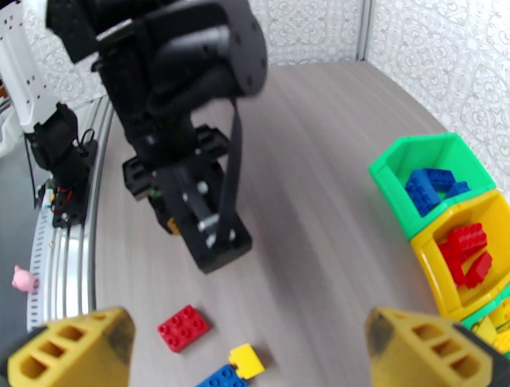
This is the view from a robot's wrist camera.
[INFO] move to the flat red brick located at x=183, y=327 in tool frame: 7.1cm to the left, then 14.1cm down, then 9.3cm forward
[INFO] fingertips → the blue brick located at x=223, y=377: 16.7cm
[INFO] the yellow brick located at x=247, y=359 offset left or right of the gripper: 0.6cm to the left
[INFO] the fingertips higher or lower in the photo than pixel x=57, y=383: higher
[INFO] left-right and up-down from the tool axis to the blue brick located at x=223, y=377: 2.9cm to the left, then 15.8cm down
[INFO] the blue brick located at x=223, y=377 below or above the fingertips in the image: below
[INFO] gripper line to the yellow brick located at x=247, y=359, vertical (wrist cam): 14.1cm down
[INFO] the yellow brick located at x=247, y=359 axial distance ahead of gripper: 5.8cm
